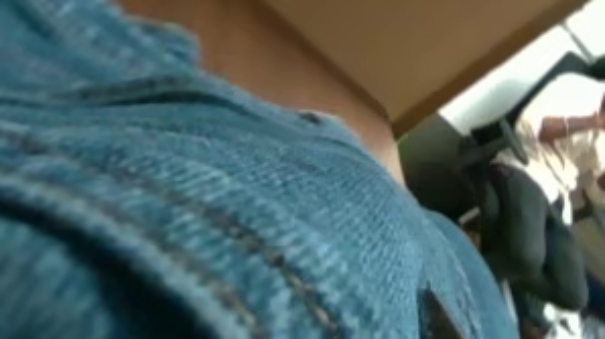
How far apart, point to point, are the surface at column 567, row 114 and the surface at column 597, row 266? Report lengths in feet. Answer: 3.0 feet
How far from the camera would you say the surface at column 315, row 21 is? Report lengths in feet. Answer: 2.9 feet
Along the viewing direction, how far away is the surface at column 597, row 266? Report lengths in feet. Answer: 10.4 feet
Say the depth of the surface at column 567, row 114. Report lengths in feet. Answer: 8.9 feet
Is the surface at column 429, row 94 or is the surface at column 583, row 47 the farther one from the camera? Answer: the surface at column 583, row 47
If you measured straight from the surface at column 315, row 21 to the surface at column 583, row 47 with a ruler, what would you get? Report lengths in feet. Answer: 7.9 feet
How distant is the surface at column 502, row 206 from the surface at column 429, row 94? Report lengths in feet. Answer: 5.5 feet
